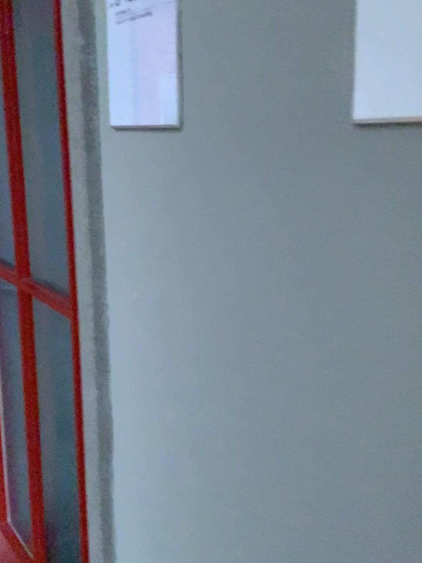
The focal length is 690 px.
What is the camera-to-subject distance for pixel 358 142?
25.1 inches

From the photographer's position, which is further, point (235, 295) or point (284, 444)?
point (235, 295)

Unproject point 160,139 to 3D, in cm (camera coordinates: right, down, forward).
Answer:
(-7, -20, 97)

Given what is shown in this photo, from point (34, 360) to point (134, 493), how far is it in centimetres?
88

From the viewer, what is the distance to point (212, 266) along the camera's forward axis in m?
0.89

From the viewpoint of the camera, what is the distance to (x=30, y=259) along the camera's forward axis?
6.68 ft

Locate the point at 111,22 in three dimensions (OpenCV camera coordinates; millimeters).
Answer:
(-152, -398, 1056)

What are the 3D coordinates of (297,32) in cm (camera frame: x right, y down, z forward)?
(9, -25, 69)

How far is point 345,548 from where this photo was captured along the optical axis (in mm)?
719

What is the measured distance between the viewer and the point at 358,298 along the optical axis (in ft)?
2.16

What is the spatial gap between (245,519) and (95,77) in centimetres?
70

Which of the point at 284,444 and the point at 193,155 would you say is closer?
the point at 284,444

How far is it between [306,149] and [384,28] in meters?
0.15

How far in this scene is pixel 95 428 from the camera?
1238 millimetres

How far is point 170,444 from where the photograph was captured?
105 cm

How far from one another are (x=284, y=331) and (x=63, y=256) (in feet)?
4.13

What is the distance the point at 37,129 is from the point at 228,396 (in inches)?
65.9

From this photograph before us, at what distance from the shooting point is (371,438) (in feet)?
2.18

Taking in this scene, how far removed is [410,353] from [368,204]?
142mm

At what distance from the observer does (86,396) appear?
1.24 metres
